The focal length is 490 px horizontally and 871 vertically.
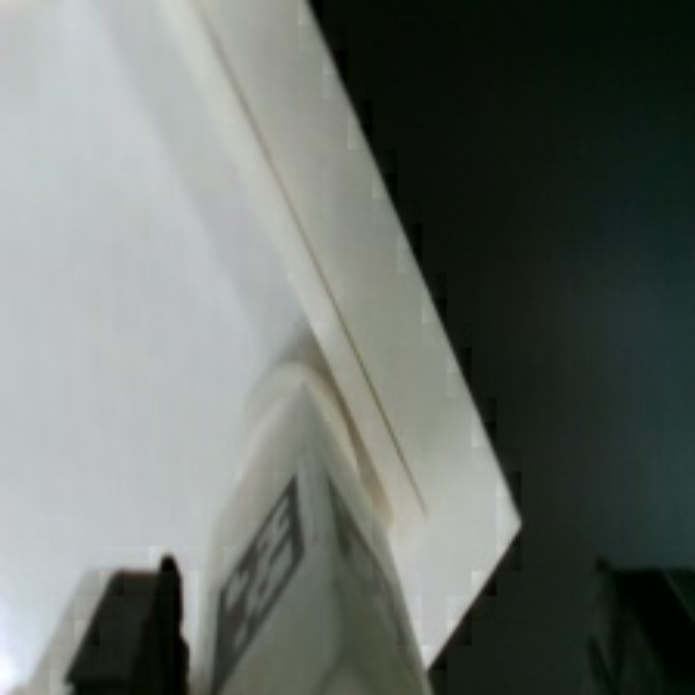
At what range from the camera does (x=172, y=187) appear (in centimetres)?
14.0

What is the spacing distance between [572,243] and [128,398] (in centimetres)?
14.2

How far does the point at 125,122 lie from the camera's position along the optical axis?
137mm

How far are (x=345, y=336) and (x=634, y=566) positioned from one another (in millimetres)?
126

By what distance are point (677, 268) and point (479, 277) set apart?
0.239 ft

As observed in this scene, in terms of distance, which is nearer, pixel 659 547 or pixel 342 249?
pixel 342 249

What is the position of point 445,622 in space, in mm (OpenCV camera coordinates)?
(26, 44, 137)

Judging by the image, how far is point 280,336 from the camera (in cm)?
14.9

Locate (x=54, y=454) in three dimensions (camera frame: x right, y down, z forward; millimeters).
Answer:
(-86, 18, 142)

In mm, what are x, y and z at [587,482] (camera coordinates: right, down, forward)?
(82, 28, 172)

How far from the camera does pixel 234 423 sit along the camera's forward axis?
0.490 feet

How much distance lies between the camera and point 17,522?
0.142 meters

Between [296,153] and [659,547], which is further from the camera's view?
[659,547]

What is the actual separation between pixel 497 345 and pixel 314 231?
0.071 m

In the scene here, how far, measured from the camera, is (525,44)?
0.154 m

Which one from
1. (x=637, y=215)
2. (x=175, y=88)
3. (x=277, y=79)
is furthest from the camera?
(x=637, y=215)

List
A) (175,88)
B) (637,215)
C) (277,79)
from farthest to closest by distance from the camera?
(637,215) > (175,88) > (277,79)

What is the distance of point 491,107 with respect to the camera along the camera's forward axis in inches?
6.04

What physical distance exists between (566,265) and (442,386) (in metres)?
0.060

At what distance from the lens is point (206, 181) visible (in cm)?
14.1

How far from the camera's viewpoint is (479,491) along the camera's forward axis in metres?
0.135

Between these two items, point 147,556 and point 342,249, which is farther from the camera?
point 147,556

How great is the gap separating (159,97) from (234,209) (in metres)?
0.026
